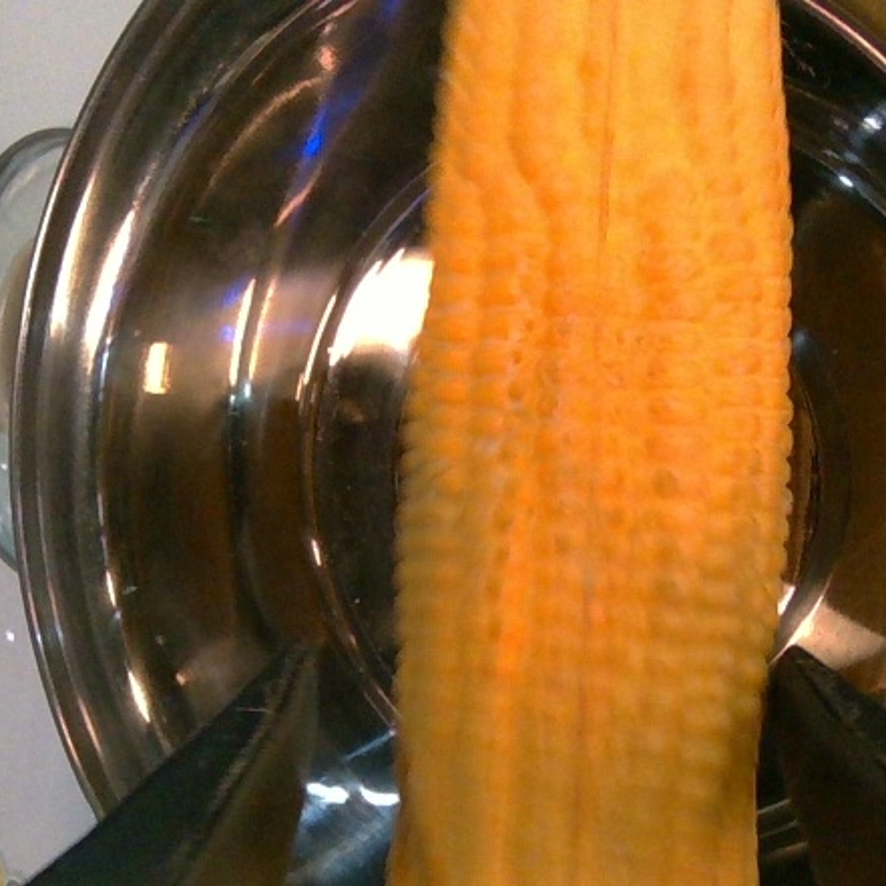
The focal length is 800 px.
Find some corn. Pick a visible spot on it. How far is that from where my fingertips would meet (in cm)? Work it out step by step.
Where the fingertips would meet: pixel (535, 671), depth ~ 10.0 cm
Corn: pixel (593, 505), depth ~ 8.3 cm
Forward = object depth - fingertip depth = 8.3 - 10.0 = -1.7 cm
Right of the fingertips ~ 0.5 cm
Down from the fingertips ~ -2.1 cm
Distance = sqrt(forward**2 + right**2 + down**2) = sqrt((-1.7)**2 + 0.5**2 + (-2.1)**2) = 2.7 cm
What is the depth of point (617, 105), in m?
0.083
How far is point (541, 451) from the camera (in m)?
0.083
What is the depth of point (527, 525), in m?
0.084
